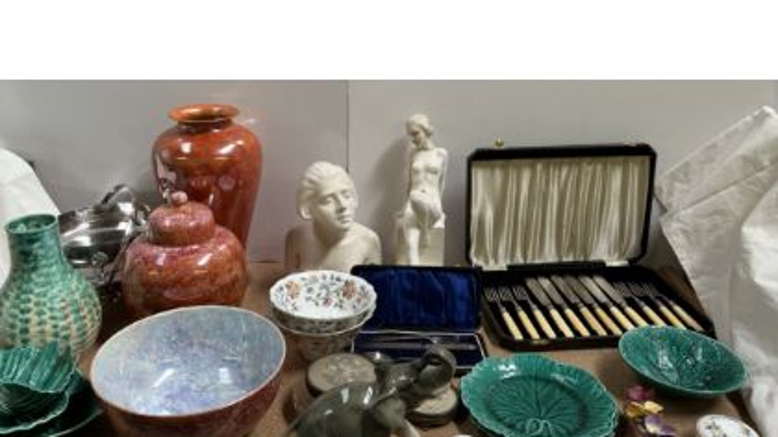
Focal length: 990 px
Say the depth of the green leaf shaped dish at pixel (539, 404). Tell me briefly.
Roughly 1.48 m.
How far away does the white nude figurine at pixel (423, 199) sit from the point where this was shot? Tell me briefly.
1.72 m, roughly.
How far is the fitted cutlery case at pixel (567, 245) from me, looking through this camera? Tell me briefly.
The fitted cutlery case at pixel (567, 245) sits about 1.87 m away.
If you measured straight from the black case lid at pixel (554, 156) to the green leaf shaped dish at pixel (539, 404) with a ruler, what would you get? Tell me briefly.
0.53 m
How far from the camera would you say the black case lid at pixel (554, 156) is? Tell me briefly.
That's 1.80 m.
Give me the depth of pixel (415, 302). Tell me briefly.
About 1.67 m from the camera.
